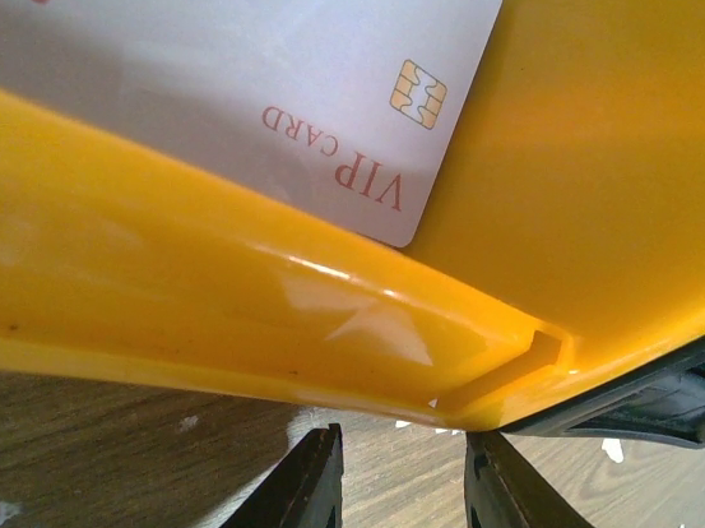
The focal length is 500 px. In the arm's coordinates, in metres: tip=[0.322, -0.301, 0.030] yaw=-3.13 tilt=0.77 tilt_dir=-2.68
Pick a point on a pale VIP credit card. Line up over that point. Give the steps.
Pale VIP credit card: pixel (312, 86)
Spot straight below the gripper: (348, 428)
Error right in the picture ≈ -0.016 m
Error up in the picture ≈ 0.066 m
Picture right, in the arm's axes = (cos(yaw), sin(yaw)) = (cos(-3.13), sin(-3.13)) = (-1.000, -0.012)
Picture up, in the arm's axes = (-sin(yaw), cos(yaw)) = (0.012, -1.000)
Move = error right × picture right + error up × picture up = -0.016 × (-1.000, -0.012) + 0.066 × (0.012, -1.000) = (0.017, -0.066) m
Target = tip + move = (0.322, -0.301) + (0.017, -0.066) = (0.339, -0.367) m
Distance to move = √(0.017² + (-0.066)²) = 0.068 m
Lined up to begin with (within 0.02 m)? 0.068 ≥ 0.02, so no
